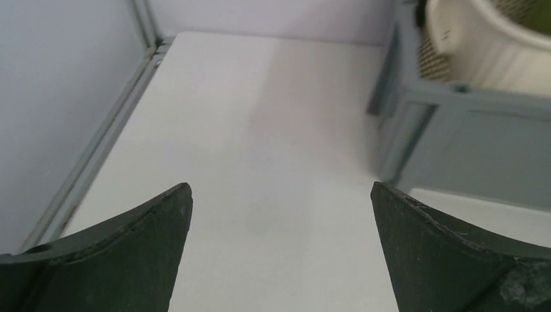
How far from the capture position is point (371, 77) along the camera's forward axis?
1.658 ft

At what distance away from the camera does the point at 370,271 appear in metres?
0.314

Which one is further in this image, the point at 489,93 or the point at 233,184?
the point at 233,184

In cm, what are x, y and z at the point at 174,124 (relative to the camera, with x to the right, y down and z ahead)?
(-14.5, -4.5, 44.2)

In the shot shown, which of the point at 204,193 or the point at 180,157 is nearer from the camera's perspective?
the point at 204,193

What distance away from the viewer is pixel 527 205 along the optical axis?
35.5 centimetres

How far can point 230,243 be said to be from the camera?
1.096 ft

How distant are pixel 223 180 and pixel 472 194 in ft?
0.992

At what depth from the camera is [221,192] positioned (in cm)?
37.3

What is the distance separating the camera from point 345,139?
423mm

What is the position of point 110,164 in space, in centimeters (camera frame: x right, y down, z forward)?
(-21.2, 1.1, 39.9)

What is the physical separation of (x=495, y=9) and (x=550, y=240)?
11.38 inches

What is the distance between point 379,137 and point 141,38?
0.472 metres

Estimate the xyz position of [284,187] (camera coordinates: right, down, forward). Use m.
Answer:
(0.011, 0.038, 0.377)

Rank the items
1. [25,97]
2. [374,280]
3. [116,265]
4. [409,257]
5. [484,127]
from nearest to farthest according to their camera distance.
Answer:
[116,265], [409,257], [484,127], [374,280], [25,97]

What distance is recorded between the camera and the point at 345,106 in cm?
46.3

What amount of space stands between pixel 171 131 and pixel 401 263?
381 millimetres

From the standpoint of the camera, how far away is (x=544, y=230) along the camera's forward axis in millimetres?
339

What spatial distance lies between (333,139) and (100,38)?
1.272ft

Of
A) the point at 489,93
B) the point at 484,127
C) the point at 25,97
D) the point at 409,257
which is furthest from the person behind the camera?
the point at 25,97

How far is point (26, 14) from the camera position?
35.4 centimetres

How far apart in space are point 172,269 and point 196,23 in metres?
0.549

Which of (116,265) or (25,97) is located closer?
(116,265)
